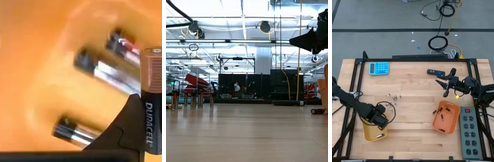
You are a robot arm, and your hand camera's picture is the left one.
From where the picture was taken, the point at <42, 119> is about 6.6 inches away.
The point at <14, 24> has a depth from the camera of 5.7 inches.
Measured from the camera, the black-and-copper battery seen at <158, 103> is 3.4 inches away.
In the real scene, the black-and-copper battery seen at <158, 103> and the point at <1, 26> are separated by 4.2 inches, point to point.
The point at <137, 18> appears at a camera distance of 4.9 inches.
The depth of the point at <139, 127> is 2.8 inches.
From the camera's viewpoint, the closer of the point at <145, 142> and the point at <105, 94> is the point at <145, 142>.
